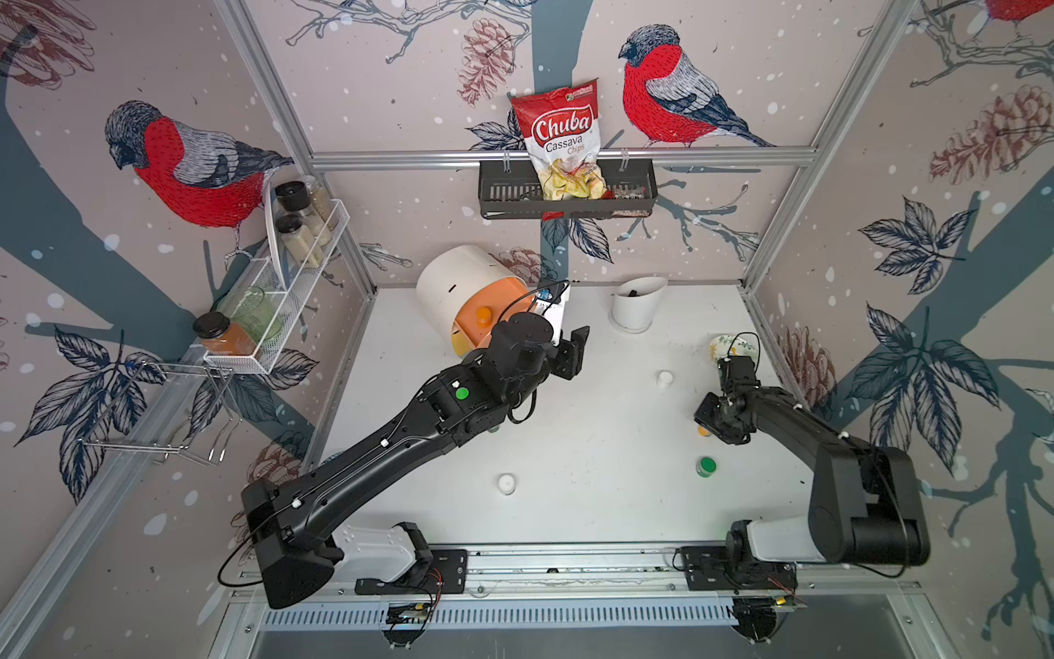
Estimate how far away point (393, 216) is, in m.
1.09
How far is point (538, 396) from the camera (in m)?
0.59
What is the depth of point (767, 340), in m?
1.14
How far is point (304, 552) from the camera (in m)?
0.40
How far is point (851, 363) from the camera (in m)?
0.87
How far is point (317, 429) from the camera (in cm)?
98.6
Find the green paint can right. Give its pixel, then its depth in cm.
(706, 466), 84.1 cm
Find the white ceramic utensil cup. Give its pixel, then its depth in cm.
(633, 303), 106.2 cm
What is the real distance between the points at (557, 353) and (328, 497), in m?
0.32
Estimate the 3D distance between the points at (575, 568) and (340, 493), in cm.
53.5
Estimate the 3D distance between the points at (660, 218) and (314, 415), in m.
1.05
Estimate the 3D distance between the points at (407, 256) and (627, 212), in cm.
66.0
